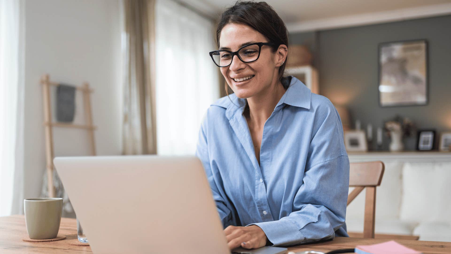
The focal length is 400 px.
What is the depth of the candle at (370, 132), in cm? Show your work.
Edge pixels: (369, 123), (369, 141)
Actual span ≈ 23.1 cm
Span in pixels = 141 - 123 = 18 px
Depth = focal length × actual span / span in pixels = 400 × 23.1 / 18 = 513.3 cm
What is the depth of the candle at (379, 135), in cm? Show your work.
Edge pixels: (379, 126), (379, 145)
Actual span ≈ 24.2 cm
Span in pixels = 145 - 126 = 19 px
Depth = focal length × actual span / span in pixels = 400 × 24.2 / 19 = 509.5 cm
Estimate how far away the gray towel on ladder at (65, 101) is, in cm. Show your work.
Edge pixels: (65, 83), (64, 122)
Actual span ≈ 30.7 cm
Span in pixels = √((65 - 64)² + (122 - 83)²) = 39 px
Depth = focal length × actual span / span in pixels = 400 × 30.7 / 39 = 314.9 cm
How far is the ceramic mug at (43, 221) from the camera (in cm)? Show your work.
Edge pixels: (43, 198), (43, 239)
Actual span ≈ 9.8 cm
Span in pixels = 239 - 198 = 41 px
Depth = focal length × actual span / span in pixels = 400 × 9.8 / 41 = 95.6 cm
